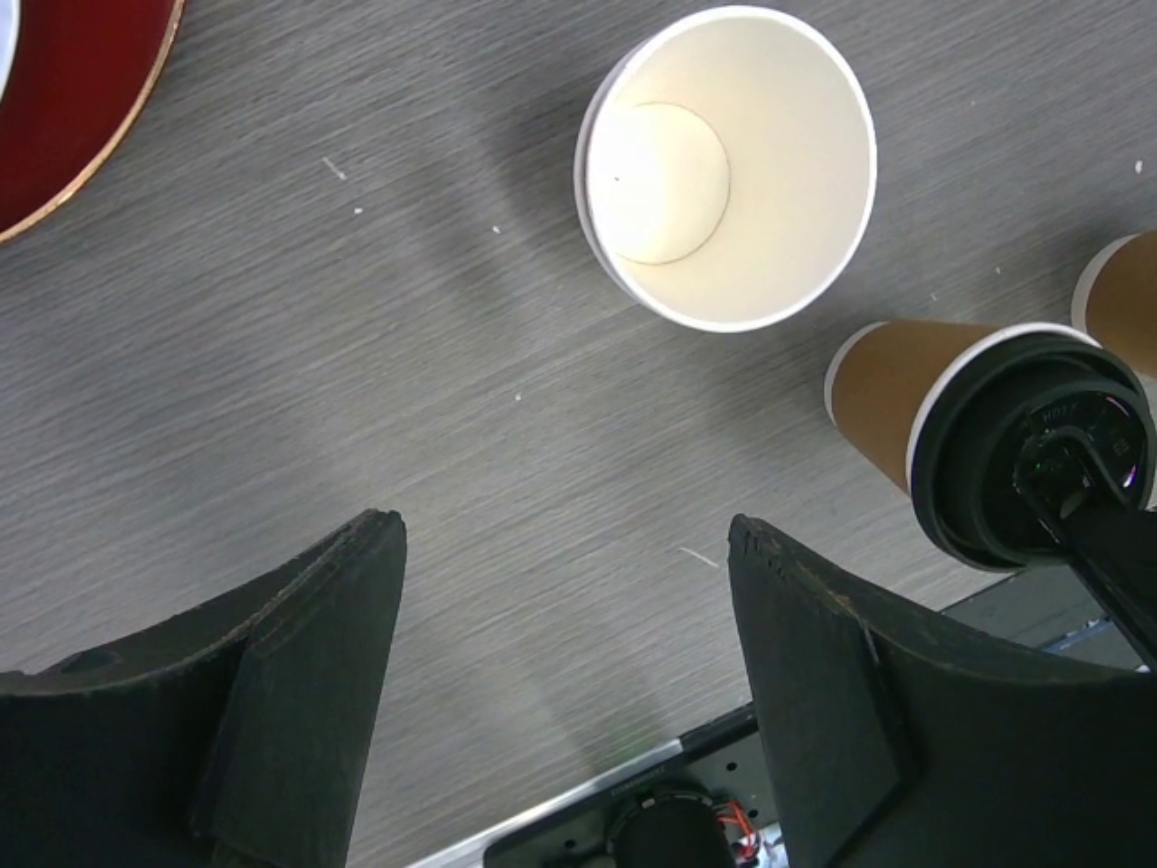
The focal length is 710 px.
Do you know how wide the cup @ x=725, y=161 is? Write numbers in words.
three inches
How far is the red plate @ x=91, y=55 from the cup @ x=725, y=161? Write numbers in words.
nine inches
